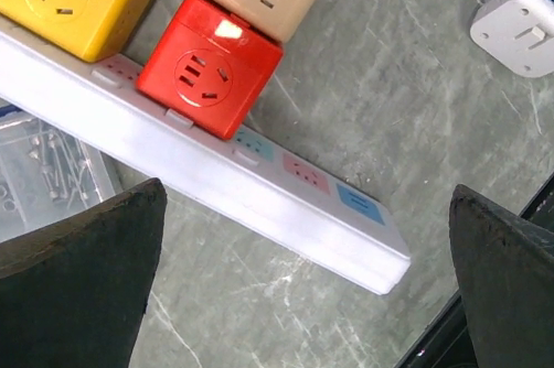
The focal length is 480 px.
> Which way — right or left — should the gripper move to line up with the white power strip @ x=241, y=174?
left
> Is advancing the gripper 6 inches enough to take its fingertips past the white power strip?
Yep
